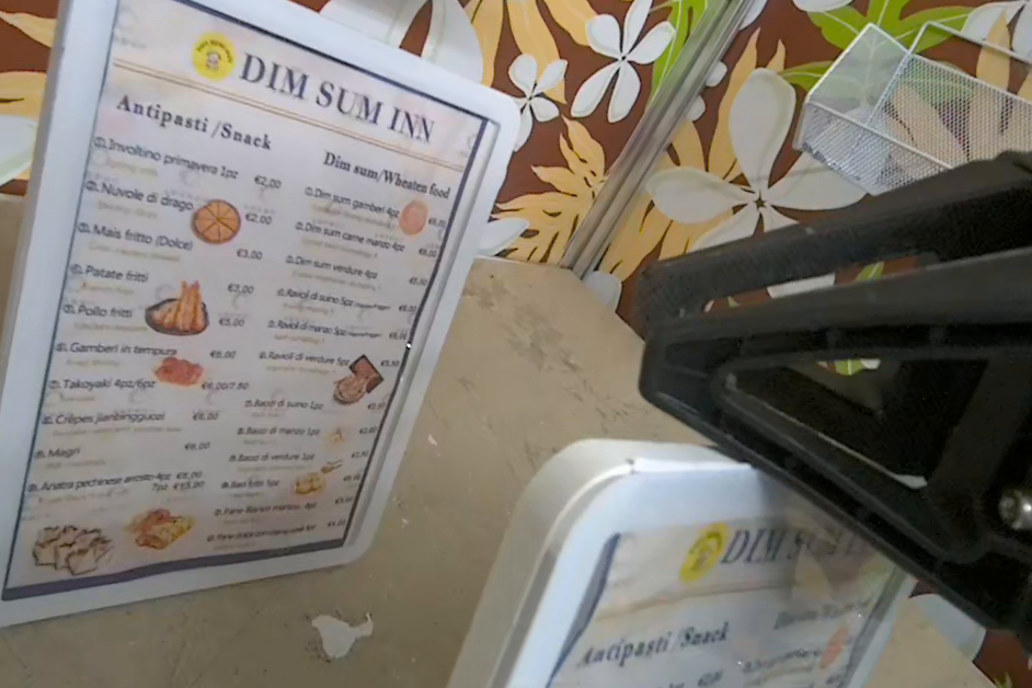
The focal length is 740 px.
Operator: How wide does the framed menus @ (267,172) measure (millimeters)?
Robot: about 162 millimeters
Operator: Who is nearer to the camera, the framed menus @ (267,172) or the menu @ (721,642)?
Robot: the menu
